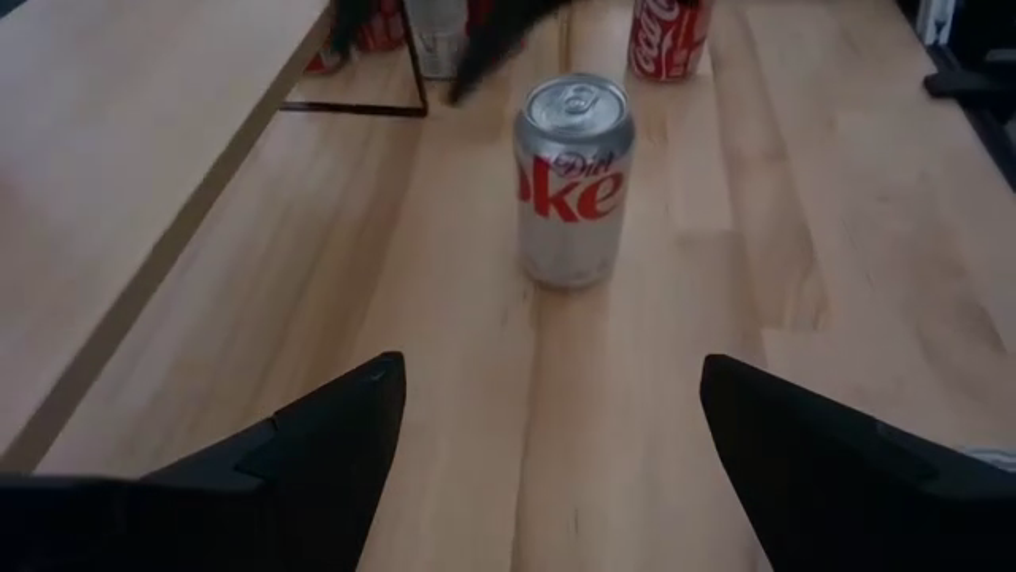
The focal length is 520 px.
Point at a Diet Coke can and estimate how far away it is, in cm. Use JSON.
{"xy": [573, 121], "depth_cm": 25.2}
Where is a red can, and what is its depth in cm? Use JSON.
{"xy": [664, 57], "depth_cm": 44.1}
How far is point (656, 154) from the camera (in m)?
0.41
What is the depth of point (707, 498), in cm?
26.2
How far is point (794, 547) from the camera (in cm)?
7.8
